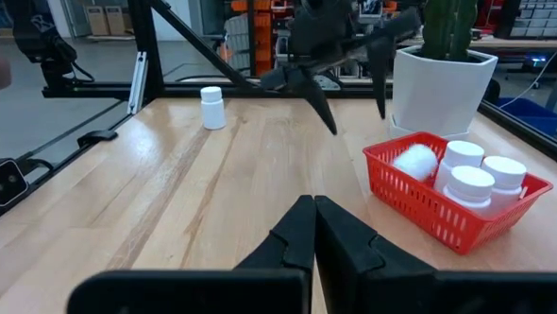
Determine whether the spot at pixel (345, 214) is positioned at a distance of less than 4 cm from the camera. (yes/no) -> no
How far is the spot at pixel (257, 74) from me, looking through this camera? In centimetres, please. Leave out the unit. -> 278.7
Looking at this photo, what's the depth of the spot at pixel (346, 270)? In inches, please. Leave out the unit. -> 2.6
